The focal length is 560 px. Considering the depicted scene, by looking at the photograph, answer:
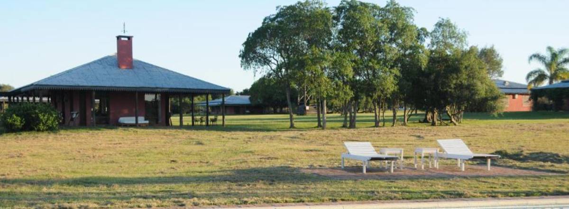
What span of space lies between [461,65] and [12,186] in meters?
31.3

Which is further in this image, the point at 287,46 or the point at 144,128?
the point at 287,46

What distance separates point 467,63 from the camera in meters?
36.8

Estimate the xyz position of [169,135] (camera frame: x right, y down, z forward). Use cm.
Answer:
(-555, 150, 2691)

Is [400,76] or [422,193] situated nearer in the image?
[422,193]

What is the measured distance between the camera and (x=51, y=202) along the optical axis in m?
8.70

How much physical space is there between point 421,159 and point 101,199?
25.3 ft

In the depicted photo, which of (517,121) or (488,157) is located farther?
(517,121)

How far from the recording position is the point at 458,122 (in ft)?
139

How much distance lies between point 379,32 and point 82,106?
18.1 m

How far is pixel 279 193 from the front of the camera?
9.50m

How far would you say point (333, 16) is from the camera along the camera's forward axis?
115ft

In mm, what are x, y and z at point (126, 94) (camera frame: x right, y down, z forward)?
(-9234, -597, 32656)

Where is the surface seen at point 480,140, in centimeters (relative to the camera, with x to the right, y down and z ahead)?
(839, 153, 2386)

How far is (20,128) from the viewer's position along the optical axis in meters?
26.2

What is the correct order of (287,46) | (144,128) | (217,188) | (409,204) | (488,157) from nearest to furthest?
(409,204), (217,188), (488,157), (144,128), (287,46)

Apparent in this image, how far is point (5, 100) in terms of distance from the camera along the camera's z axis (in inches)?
2126

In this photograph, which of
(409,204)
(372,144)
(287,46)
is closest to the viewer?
(409,204)

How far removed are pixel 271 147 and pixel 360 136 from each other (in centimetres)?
822

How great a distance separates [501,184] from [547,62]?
58829 millimetres

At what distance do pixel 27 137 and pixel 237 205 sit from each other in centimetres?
1947

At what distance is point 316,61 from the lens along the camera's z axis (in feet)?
107

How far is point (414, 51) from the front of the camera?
35906mm
